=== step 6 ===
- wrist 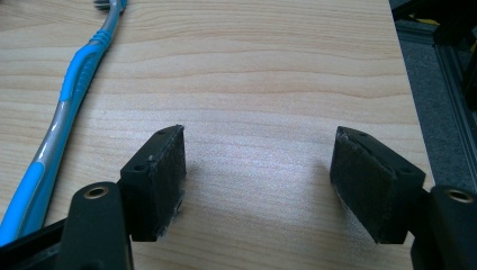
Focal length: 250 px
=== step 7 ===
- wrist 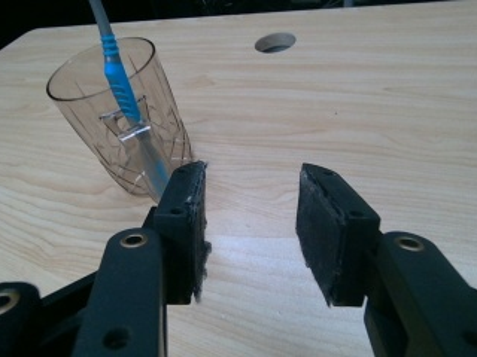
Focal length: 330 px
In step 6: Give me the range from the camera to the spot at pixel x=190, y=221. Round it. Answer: 4 inches
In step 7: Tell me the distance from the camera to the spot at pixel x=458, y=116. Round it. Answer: 10 inches
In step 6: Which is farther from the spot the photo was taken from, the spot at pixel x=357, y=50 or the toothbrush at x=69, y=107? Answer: The spot at pixel x=357, y=50
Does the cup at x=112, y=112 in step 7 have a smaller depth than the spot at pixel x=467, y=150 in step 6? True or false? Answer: True
